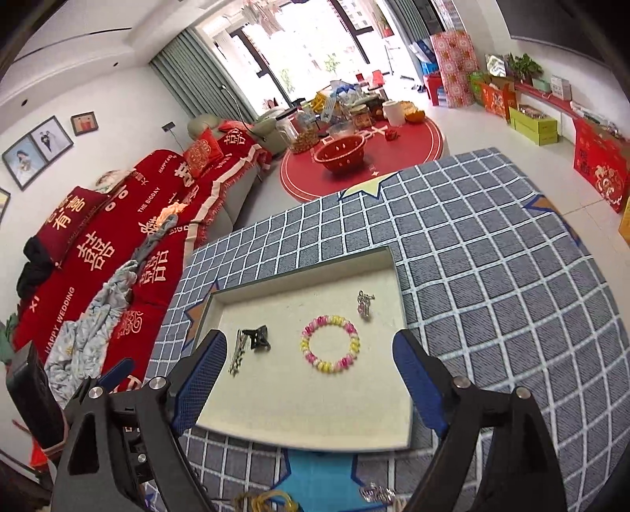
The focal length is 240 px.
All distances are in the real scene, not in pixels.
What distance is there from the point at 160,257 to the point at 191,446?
1038mm

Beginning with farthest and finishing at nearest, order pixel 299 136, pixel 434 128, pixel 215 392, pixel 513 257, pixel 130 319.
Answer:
pixel 299 136 → pixel 130 319 → pixel 434 128 → pixel 215 392 → pixel 513 257

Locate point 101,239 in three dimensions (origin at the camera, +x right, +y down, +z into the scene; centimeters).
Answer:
(-136.7, -19.6, 115.7)

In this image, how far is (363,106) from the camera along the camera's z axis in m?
0.880

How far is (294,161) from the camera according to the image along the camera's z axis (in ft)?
3.376

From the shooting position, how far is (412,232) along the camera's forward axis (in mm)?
304

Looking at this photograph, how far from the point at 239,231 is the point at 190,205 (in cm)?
108.2

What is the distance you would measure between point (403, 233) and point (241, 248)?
0.329 m

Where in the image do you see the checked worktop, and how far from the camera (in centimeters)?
[492,256], 22.1 centimeters

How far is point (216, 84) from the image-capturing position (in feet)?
7.691

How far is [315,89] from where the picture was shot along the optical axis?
139.21 inches

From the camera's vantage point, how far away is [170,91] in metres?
2.313

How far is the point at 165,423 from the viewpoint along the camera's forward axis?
0.052 metres

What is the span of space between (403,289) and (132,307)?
1139 millimetres

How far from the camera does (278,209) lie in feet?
5.698

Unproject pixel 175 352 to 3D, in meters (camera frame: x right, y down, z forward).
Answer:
(-0.254, 0.159, 0.393)

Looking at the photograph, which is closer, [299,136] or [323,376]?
[323,376]

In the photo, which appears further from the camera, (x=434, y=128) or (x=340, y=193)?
(x=434, y=128)
